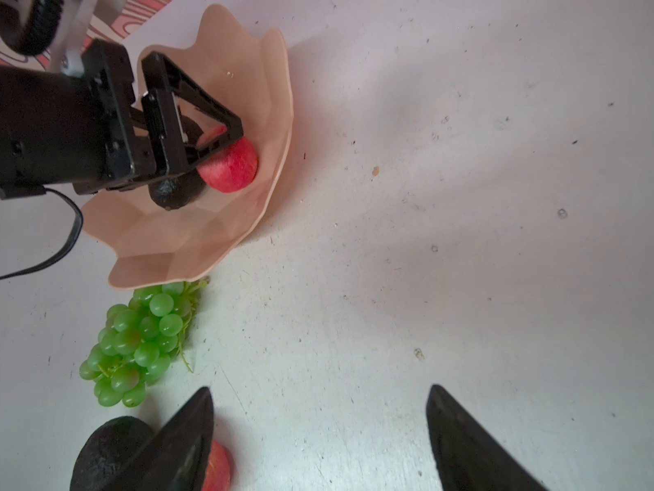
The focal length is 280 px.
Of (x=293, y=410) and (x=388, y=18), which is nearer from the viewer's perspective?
(x=293, y=410)

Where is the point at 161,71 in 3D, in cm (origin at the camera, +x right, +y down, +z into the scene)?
(-9.9, -9.7, 16.0)

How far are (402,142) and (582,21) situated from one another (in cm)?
13.7

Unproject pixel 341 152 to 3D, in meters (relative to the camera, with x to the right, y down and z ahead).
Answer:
(0.013, -0.079, 0.248)

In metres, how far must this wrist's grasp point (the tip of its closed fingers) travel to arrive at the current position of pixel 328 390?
0.13

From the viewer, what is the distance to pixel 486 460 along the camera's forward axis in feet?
0.21

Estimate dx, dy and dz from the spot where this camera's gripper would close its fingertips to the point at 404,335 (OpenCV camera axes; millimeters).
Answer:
(59, 10, 105)

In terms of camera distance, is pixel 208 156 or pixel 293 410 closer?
pixel 208 156

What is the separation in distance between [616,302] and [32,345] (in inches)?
24.60

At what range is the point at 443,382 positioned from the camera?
0.18m

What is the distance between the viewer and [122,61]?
14.6cm

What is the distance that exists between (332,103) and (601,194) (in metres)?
0.21

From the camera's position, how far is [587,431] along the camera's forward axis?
156 mm

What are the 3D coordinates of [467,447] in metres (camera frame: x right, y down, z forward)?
(0.035, 0.048, 0.071)

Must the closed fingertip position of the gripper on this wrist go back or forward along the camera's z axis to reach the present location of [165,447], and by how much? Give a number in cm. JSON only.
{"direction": "back", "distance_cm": 2.8}

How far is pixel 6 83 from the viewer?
0.12 meters

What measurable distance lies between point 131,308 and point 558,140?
1.189 feet

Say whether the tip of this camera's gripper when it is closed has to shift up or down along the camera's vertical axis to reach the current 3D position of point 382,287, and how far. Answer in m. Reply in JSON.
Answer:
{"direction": "up", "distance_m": 0.020}

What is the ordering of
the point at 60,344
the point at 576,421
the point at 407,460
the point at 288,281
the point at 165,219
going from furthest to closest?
the point at 60,344 → the point at 165,219 → the point at 288,281 → the point at 407,460 → the point at 576,421

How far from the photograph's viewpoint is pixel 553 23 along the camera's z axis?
0.672ft

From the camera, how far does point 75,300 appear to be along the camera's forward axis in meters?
0.35

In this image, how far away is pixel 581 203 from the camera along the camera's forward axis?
0.582ft

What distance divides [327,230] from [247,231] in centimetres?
6.9

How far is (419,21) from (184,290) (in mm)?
313

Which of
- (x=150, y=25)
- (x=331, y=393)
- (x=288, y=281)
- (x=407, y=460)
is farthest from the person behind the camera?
(x=150, y=25)

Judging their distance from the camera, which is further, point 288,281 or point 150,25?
point 150,25

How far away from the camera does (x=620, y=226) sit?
6.63 inches
